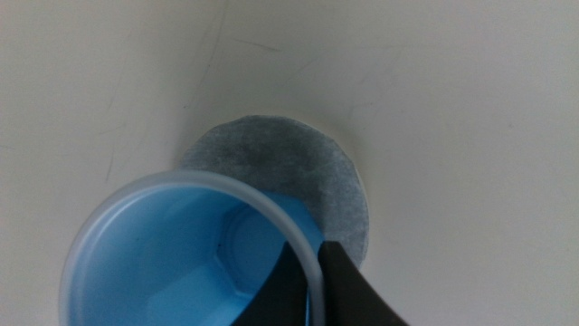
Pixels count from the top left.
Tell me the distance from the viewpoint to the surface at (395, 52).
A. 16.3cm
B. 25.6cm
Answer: A.
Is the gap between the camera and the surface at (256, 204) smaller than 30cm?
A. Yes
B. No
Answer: A.
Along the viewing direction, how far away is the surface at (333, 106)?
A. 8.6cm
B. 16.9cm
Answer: B.
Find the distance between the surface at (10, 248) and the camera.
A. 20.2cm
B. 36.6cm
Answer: A.
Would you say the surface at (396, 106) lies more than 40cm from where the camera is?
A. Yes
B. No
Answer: B.
